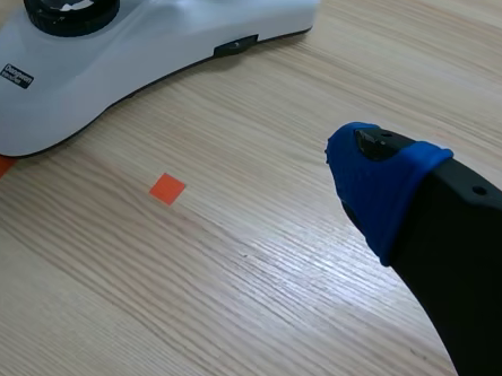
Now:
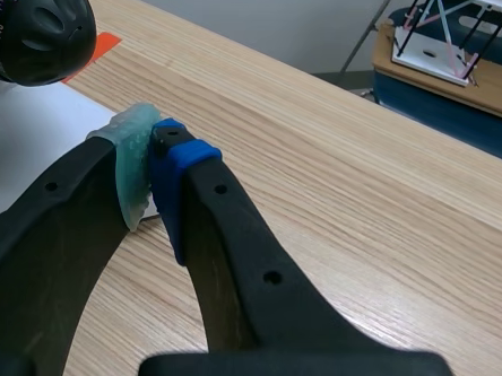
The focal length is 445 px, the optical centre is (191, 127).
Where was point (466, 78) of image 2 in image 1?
out of view
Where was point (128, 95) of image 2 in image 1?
out of view
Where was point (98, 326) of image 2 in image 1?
[280, 89]
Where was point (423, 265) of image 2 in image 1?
[478, 61]
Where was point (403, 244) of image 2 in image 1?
[464, 49]
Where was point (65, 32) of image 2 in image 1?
out of view
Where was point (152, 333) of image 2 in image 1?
[311, 92]
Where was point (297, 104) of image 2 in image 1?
out of view
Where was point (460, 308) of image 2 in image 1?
out of view
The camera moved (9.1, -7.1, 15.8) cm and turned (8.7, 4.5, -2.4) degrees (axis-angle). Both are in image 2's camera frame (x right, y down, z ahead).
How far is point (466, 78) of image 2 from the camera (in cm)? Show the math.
Same point in image 1: out of view, so can't triangulate
Depth ≈ 87.8 cm
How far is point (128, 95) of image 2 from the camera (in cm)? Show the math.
Same point in image 1: out of view, so can't triangulate
Depth ≈ 33.9 cm
